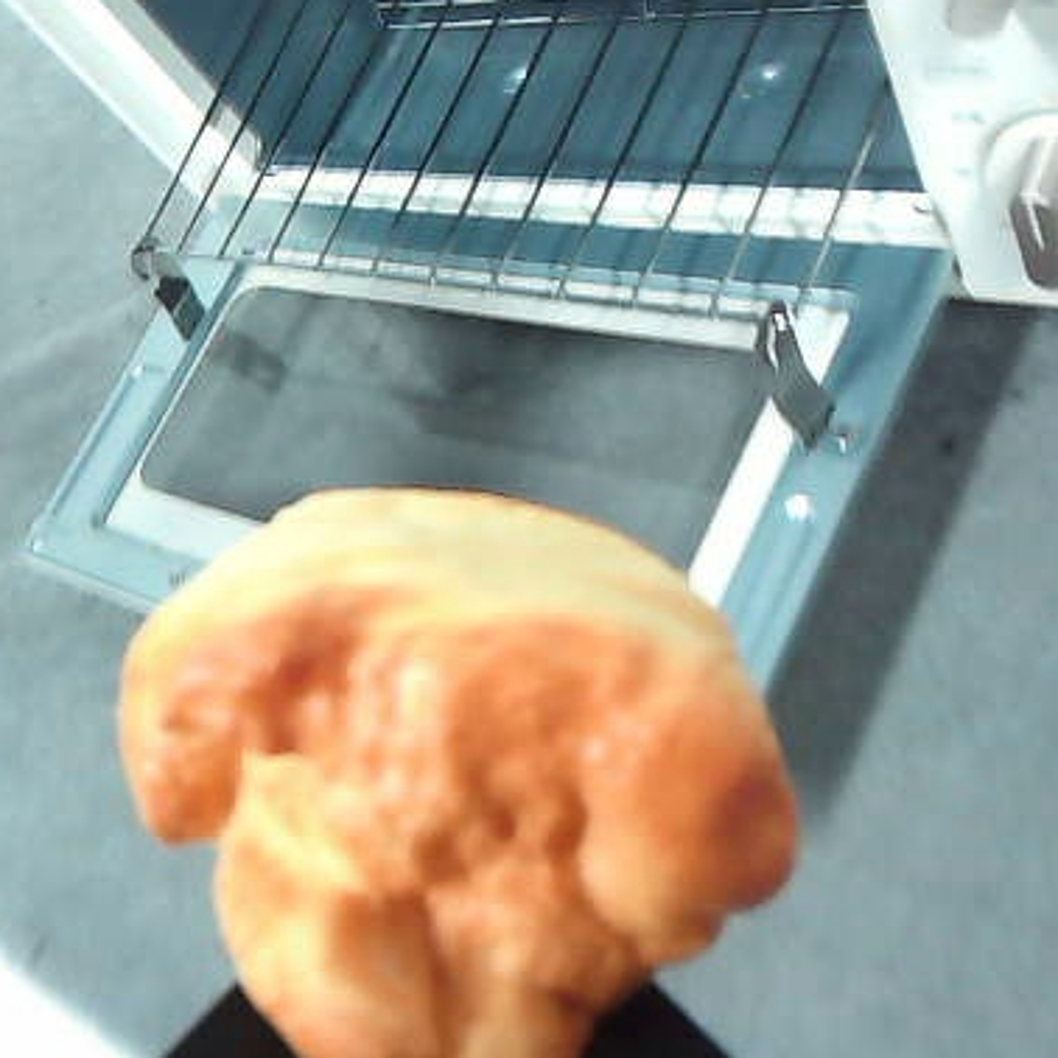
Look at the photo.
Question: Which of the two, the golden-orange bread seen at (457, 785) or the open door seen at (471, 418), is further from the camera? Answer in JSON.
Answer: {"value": "open door"}

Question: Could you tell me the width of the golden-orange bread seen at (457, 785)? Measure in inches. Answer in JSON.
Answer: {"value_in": 1.6}

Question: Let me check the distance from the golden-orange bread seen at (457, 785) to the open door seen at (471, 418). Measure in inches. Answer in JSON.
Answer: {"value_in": 14.7}

